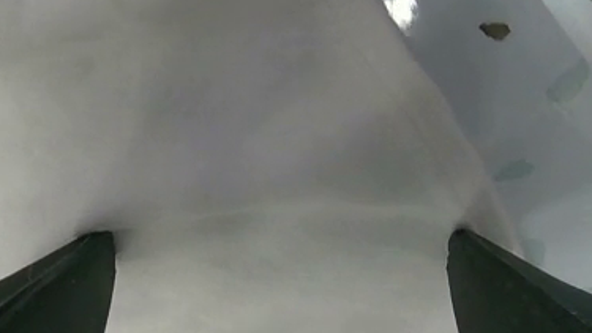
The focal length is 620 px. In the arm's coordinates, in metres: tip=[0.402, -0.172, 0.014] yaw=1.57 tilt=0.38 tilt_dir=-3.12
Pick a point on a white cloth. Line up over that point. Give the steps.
White cloth: at (63, 11)
Going straight down, the gripper lands at: (280, 237)
Offset right in the picture ≈ -0.043 m
Offset up in the picture ≈ 0.057 m
Picture right, in the arm's axes = (cos(yaw), sin(yaw)) = (cos(1.57), sin(1.57)) = (0.001, 1.000)
Picture up, in the arm's axes = (-sin(yaw), cos(yaw)) = (-1.000, 0.001)
Move = offset right * picture right + offset up * picture up = -0.043 * (0.001, 1.000) + 0.057 * (-1.000, 0.001) = (-0.057, -0.043) m
Target = tip + move = (0.402, -0.172) + (-0.057, -0.043) = (0.345, -0.215) m
Distance to move = sqrt((-0.057)^2 + (-0.043)^2) = 0.071 m
Lined up already (within 0.02 m)? 0.071 >= 0.02, so no
